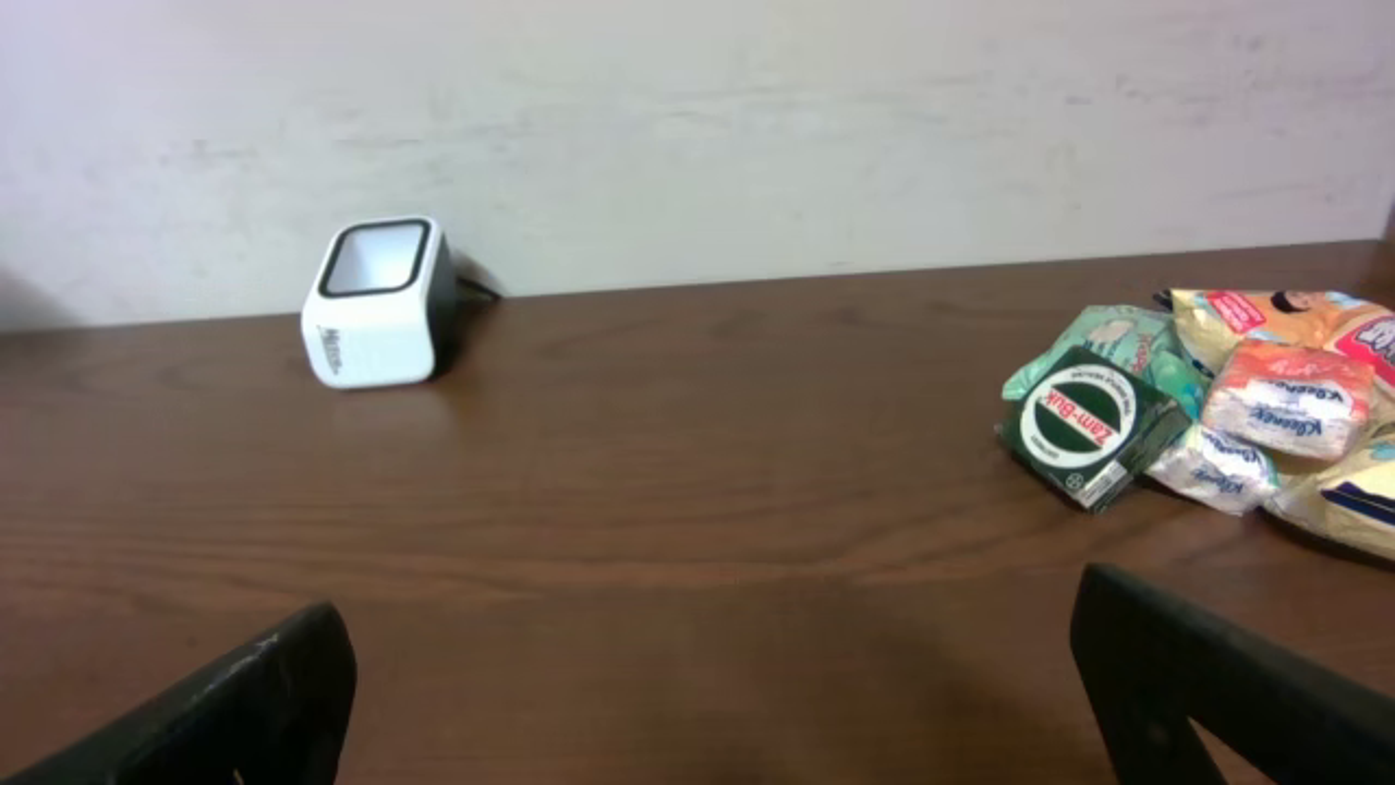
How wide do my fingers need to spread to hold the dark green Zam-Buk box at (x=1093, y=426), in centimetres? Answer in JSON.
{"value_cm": 6.2}
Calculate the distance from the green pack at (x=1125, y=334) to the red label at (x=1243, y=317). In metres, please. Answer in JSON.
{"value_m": 0.054}
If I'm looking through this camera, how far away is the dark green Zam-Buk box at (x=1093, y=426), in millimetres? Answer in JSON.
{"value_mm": 336}
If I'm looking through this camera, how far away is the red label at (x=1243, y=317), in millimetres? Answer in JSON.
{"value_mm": 363}
